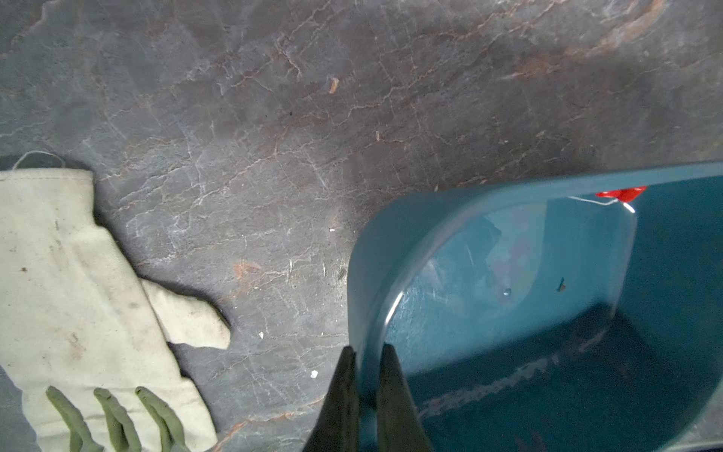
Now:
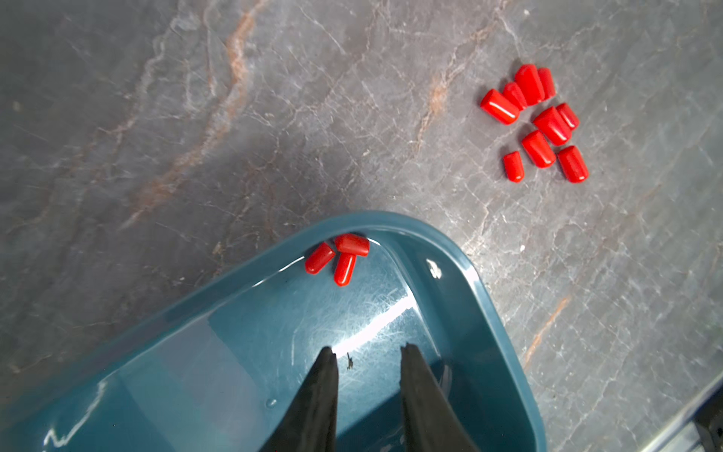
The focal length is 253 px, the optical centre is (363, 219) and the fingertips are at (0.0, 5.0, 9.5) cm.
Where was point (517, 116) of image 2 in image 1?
out of view
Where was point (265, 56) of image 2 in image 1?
[681, 3]
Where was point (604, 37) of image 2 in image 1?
out of view
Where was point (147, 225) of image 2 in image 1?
[515, 87]
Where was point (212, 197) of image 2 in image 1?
[566, 93]
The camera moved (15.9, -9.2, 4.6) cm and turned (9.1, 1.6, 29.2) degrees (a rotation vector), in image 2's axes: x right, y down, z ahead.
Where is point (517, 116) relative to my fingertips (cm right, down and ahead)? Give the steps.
Match in image 1: out of view, so can't triangulate
Depth ≈ 15.2 cm
Right of the camera ≈ 9.3 cm
Down from the camera ≈ -5.8 cm
Offset = (right, down, depth) − fingertips = (9.3, -5.8, 15.2) − (0.0, 5.0, 9.5) = (9.3, -10.8, 5.7) cm
Between the fingers? no
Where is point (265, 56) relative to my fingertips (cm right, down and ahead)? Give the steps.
Match in image 1: (681, 3)
Lens distortion: small
With the camera's turn undone = (681, 3) rotated by (-9.1, -1.6, -29.2) degrees = (510, -32)
Disparity in x = 510 − 265 = 245 px
Pixels from centre = 510 − 363 = 147 px
Depth = (focal length × move right − pixels from centre × move ahead) / disparity = (253 × 15.9 − 147 × 4.6) / 245 = (4022.7 − 676.2) / 245 = 3346.5 / 245 = 13.7 cm
Right of the camera ≈ -5.3 cm
Down from the camera ≈ -8.3 cm
Offset = (right, down, depth) − fingertips = (-5.3, -8.3, 13.7) − (0.0, 5.0, 9.5) = (-5.3, -13.3, 4.2) cm
Between the fingers? no
